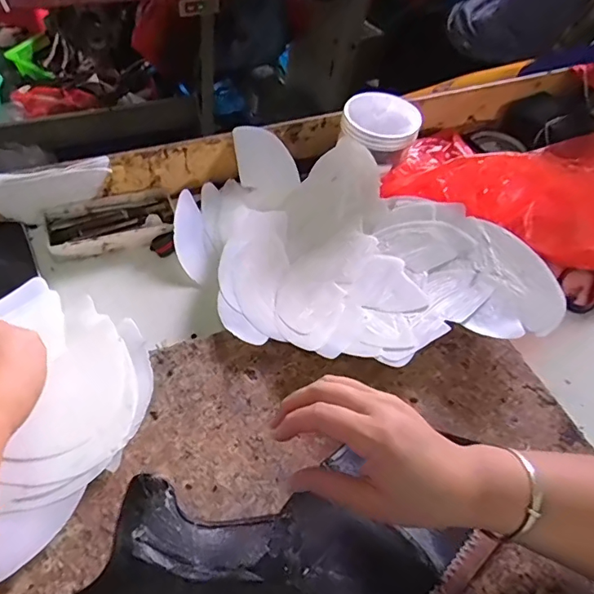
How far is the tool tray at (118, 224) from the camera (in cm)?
57.1
